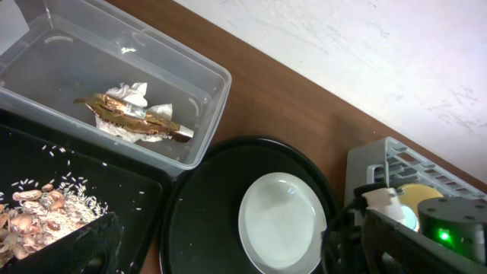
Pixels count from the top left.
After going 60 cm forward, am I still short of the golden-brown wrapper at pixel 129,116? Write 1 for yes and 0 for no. 0
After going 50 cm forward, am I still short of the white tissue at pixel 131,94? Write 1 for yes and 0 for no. 0
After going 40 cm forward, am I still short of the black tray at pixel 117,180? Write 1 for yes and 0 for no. 0
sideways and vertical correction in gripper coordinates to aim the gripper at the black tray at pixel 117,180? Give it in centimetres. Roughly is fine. To center the black tray at pixel 117,180 on the tool axis, the gripper moves 19 cm left and 15 cm down.
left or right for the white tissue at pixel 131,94 Aligning the TCP with the white tissue at pixel 131,94 requires a shift to the left.
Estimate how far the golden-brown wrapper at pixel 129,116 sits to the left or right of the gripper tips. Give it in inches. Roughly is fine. To line the gripper up with the golden-brown wrapper at pixel 129,116, it needs to move 7 in left.
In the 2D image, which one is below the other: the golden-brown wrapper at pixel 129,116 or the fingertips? In the 2D image, the fingertips are below the golden-brown wrapper at pixel 129,116.
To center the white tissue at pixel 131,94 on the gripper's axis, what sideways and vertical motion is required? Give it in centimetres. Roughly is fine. The in-plane displacement from the gripper axis to the white tissue at pixel 131,94 amounts to 18 cm left and 4 cm down.
